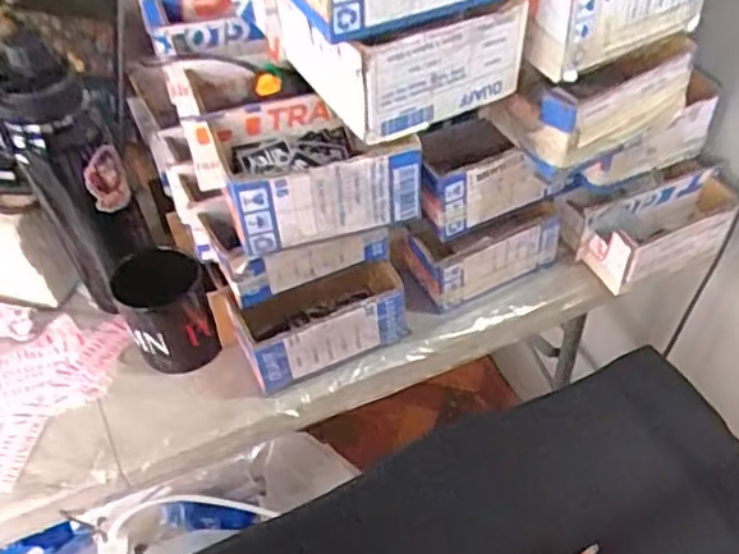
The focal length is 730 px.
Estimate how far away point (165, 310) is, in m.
0.67
